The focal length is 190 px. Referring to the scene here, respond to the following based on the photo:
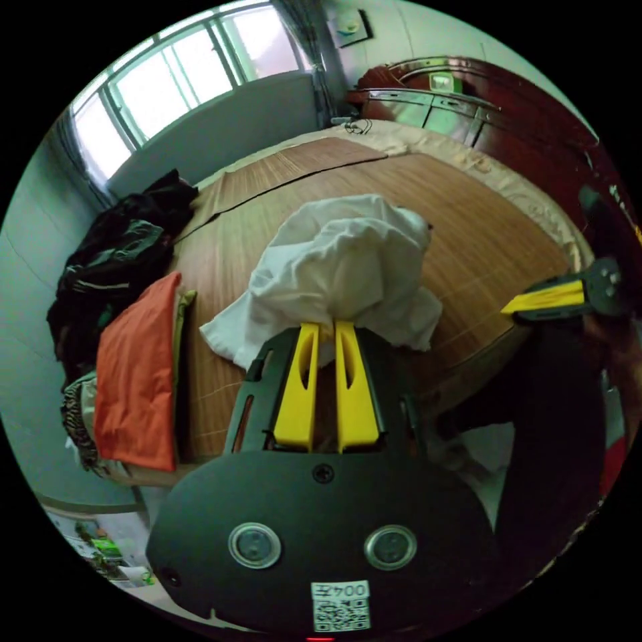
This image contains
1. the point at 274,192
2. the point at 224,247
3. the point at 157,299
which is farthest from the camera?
the point at 274,192

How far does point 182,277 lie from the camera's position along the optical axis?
1.955 ft

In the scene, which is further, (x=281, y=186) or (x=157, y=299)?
(x=281, y=186)

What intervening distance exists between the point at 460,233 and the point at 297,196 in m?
0.613

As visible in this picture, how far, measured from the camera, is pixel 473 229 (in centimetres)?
42.8

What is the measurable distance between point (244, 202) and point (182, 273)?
1.446 feet

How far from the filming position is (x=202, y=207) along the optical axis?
2.877 ft

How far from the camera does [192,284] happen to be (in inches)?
22.09

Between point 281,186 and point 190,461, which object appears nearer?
point 190,461

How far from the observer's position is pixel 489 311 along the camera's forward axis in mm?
314

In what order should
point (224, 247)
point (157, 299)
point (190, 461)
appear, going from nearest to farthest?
point (190, 461) < point (157, 299) < point (224, 247)

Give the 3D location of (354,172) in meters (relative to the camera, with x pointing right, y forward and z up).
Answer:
(0.144, 0.686, 0.710)

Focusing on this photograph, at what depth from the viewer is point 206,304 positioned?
49.7 centimetres

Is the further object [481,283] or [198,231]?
[198,231]

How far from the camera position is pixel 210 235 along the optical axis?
0.677 metres

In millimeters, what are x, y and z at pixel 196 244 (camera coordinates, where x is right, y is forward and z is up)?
(-557, 678, 366)

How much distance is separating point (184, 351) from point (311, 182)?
826mm

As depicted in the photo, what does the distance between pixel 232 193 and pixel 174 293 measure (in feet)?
2.565

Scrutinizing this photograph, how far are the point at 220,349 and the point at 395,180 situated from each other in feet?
2.853

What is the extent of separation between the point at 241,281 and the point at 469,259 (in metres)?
0.625

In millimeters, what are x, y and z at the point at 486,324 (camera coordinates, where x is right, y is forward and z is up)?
(342, 305, 5)

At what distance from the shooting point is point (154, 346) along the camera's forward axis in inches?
14.47

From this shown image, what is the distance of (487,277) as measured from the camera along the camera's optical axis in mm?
350
